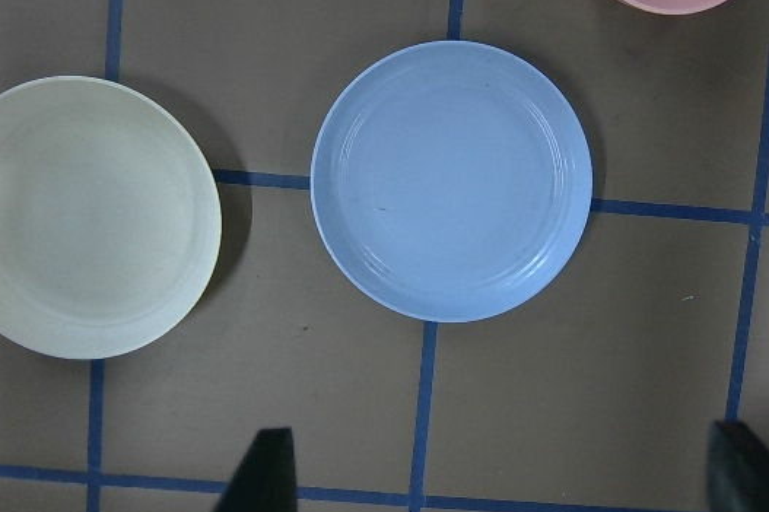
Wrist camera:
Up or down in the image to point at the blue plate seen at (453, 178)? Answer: Up
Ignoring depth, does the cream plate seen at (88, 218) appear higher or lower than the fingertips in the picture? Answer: Higher
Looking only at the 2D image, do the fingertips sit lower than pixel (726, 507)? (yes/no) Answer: No
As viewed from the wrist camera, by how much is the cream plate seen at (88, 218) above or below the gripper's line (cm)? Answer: 0.4 cm up
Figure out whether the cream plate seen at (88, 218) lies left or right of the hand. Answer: Left
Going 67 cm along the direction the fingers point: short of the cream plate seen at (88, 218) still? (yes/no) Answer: No
